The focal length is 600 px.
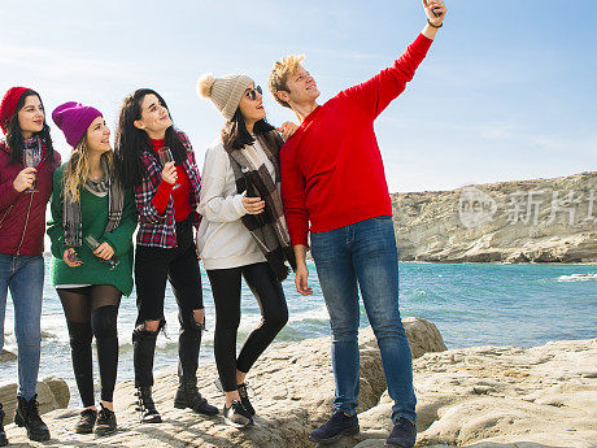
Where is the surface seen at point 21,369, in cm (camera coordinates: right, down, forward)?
(-175, 92, 366)

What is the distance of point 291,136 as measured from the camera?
12.6ft

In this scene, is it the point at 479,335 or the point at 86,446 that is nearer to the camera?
the point at 86,446

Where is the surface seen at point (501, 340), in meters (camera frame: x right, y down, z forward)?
(4.06, 2.36, 12.90)

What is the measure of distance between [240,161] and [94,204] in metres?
0.99

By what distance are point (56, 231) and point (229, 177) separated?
117cm

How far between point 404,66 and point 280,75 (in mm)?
764

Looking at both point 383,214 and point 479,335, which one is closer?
point 383,214

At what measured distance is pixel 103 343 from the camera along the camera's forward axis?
3730mm

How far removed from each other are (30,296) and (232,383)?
4.61 ft

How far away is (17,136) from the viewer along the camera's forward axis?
3723 millimetres

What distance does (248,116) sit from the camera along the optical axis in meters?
3.94

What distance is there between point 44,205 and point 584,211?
181ft

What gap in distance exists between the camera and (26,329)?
366 cm

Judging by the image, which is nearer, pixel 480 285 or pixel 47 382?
pixel 47 382

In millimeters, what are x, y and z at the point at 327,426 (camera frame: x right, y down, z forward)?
(168, 1235, 3775)

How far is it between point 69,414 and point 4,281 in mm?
1699

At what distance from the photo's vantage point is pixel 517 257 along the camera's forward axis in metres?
56.0

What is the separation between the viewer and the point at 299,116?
3.89m

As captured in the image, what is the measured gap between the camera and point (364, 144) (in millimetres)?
3574

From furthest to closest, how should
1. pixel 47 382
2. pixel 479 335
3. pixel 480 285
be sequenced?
1. pixel 480 285
2. pixel 479 335
3. pixel 47 382

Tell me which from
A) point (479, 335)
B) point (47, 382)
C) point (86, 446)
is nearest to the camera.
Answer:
point (86, 446)

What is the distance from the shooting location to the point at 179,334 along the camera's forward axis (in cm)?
412
